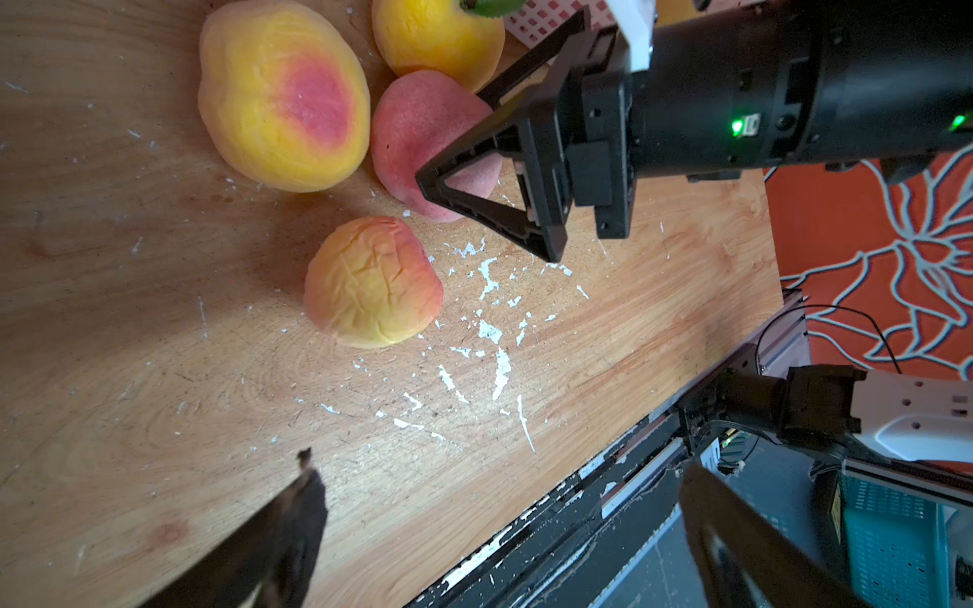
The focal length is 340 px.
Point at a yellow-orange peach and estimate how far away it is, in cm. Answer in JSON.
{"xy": [373, 286], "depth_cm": 16.6}
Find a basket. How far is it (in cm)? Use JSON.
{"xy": [893, 522], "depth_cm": 54.5}
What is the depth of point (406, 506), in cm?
23.6
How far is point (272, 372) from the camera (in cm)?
19.7
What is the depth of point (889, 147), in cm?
11.1
